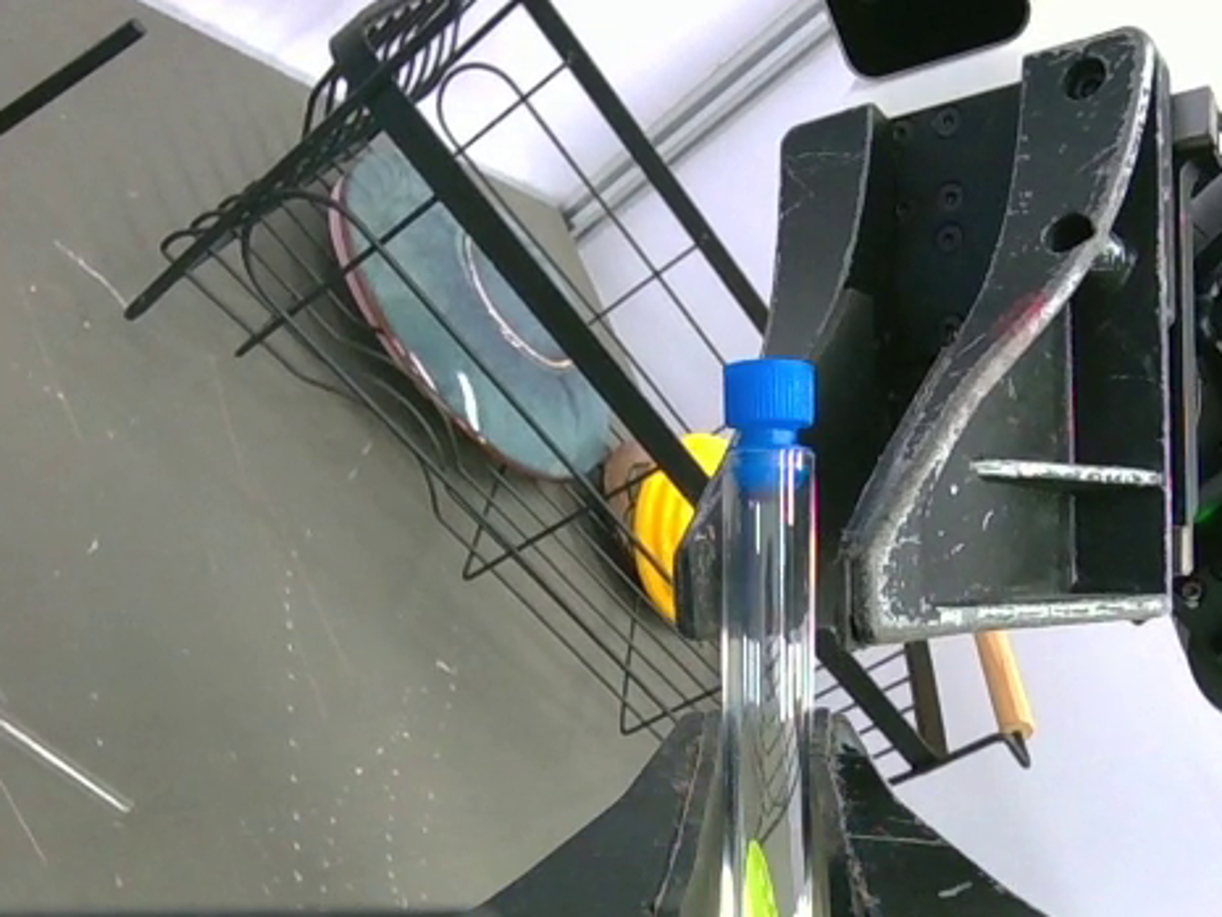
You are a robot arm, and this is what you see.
How wide must the gripper open to fit around the blue cap? Use centimeters. -> Around 1.2 cm, I'd say.
Could you estimate how far the blue cap is from the camera? Use centimeters. -> Maybe 13.6 cm.
